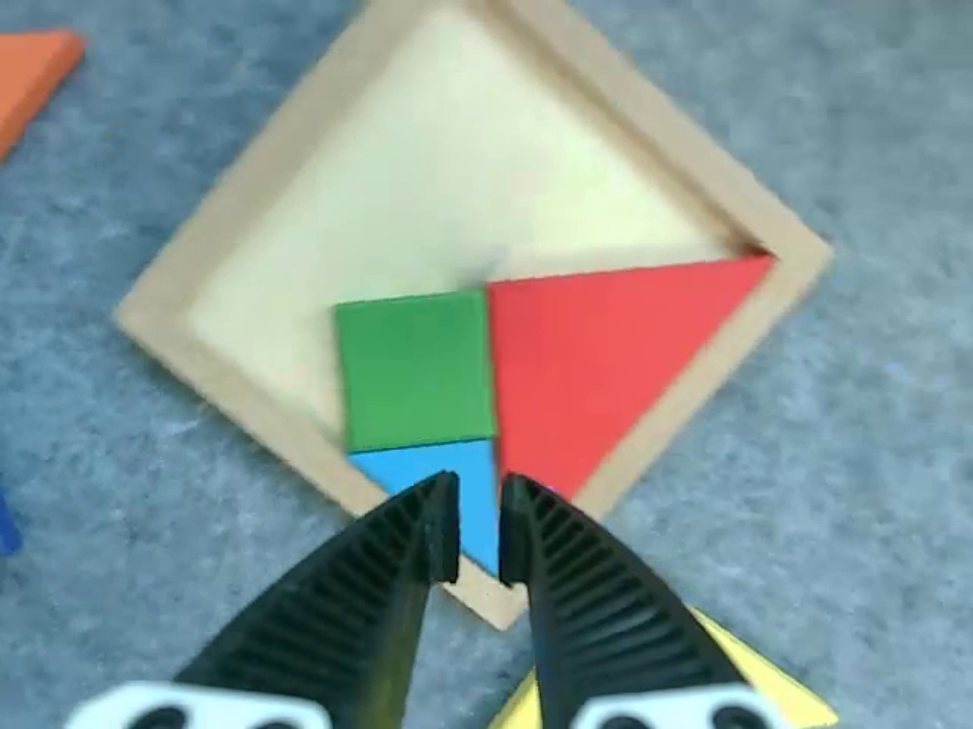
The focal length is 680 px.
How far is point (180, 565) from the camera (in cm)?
16.8
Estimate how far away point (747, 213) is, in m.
0.159
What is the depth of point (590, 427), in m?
0.162
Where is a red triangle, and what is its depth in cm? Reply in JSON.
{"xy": [610, 357], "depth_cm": 16.0}
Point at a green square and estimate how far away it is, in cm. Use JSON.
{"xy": [414, 371], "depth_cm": 15.8}
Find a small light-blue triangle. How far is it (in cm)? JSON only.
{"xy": [403, 463], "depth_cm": 16.1}
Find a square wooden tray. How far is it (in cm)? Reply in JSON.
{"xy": [441, 169], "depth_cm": 16.1}
